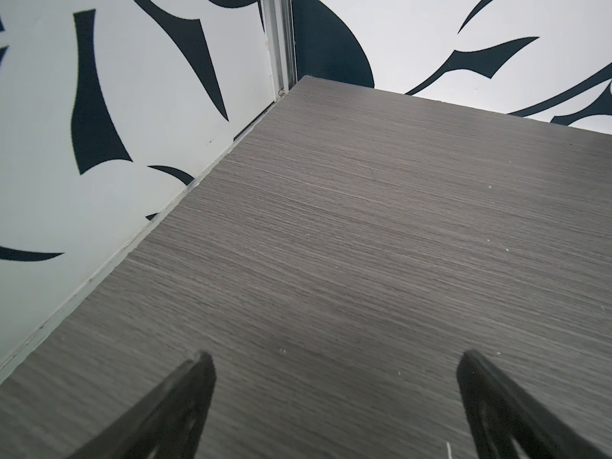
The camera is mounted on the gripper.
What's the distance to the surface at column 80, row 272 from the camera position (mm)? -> 259 mm
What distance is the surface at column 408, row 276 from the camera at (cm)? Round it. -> 19 cm
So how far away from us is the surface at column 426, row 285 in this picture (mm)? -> 183 mm
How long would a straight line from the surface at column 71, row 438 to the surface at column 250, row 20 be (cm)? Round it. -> 44 cm
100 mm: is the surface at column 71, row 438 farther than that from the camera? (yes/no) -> yes
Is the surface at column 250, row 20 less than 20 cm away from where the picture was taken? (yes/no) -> no
